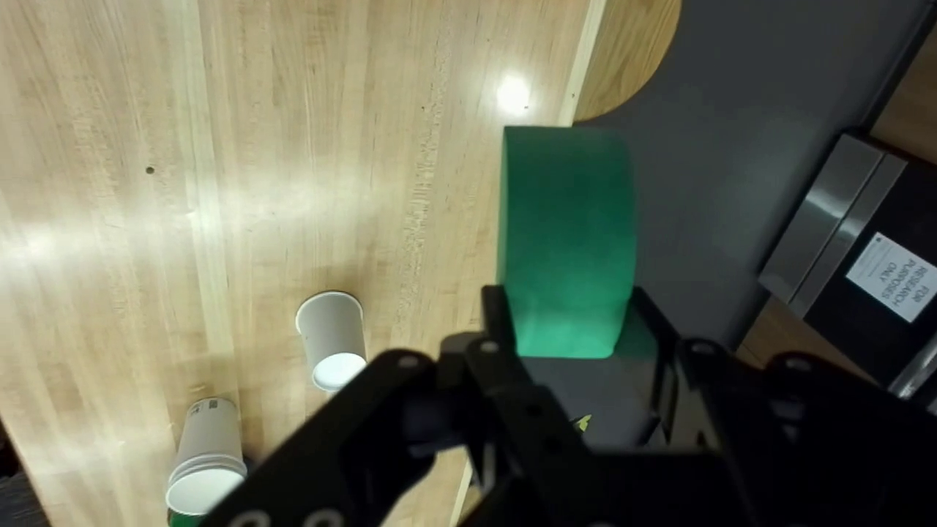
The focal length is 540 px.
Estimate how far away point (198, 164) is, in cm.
50.1
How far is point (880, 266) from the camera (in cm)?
234.2
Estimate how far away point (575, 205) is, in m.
0.165
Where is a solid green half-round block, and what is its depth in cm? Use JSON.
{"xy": [567, 242], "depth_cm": 16.3}
